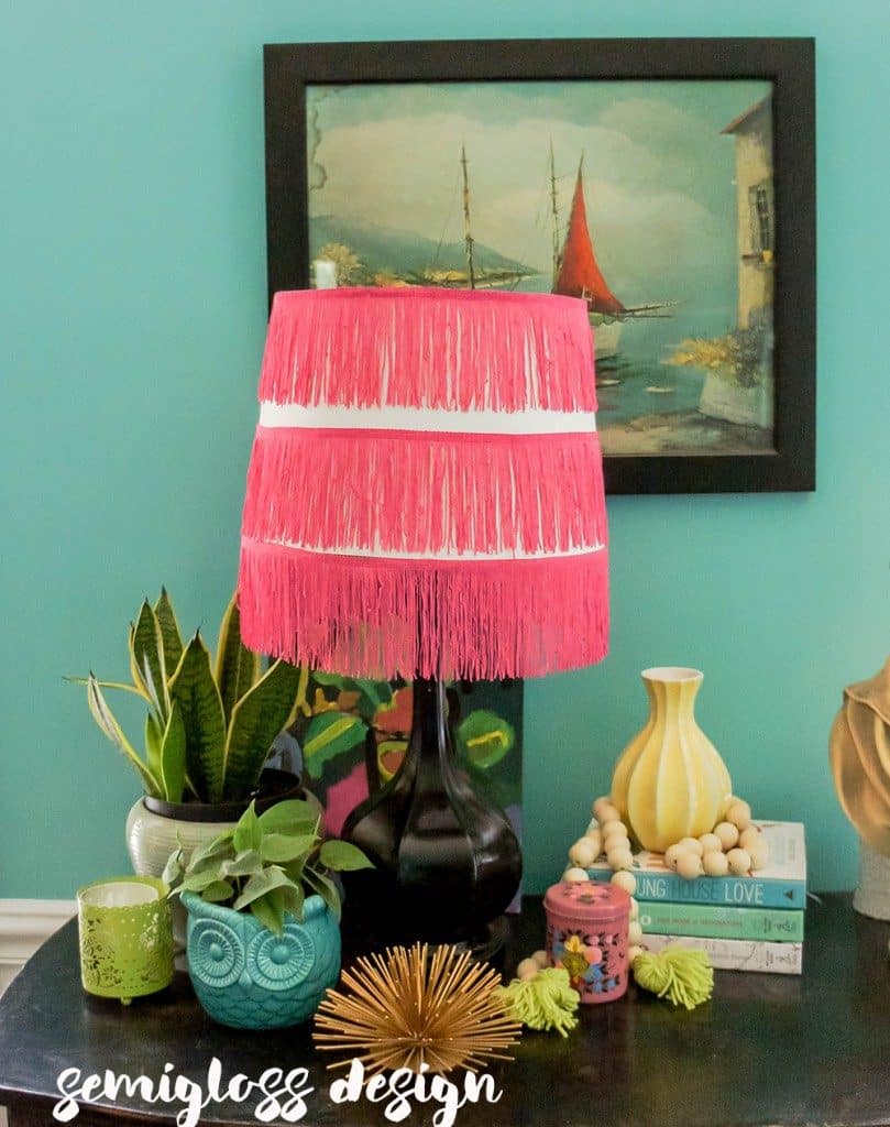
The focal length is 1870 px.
Prompt: is the lamp thinner than 2 feet across
True or false?
Response: True

Prompt: how long is the gold starburst ornament actually, not in the image
[feet]
Response: End to end, the gold starburst ornament spans about 0.6 feet.

Prompt: Measure the yellow vase for me, longest side. [feet]
Response: Tip to tip, the yellow vase measures about 0.6 feet.

Prompt: How wide is the yellow vase where the fingers would close on it, in feet?
Response: Side to side, the width of the yellow vase is about 0.3 feet.

Prompt: how far away is the green book seen at (721, 921) from the teal book seen at (729, 889)
[feet]
Response: The segment joining the teal book seen at (729, 889) and the green book seen at (721, 921) has a length of 0.1 feet.

